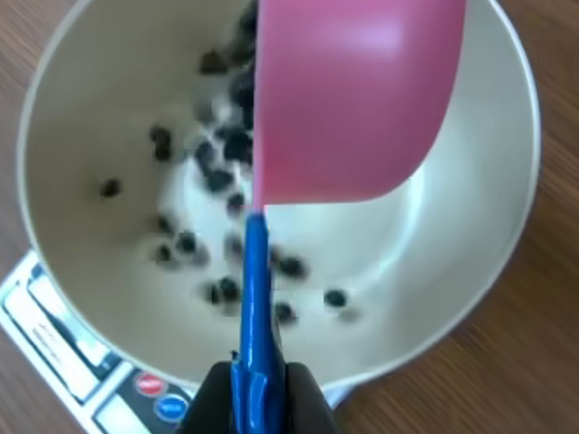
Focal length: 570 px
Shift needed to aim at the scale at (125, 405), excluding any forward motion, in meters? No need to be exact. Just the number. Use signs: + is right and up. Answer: -0.06, -0.12
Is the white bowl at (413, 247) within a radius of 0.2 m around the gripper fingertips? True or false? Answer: True.
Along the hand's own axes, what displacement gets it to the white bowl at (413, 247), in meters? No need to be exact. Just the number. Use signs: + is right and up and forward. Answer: 0.06, -0.04, 0.12
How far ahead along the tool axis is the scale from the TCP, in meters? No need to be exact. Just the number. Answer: 0.11
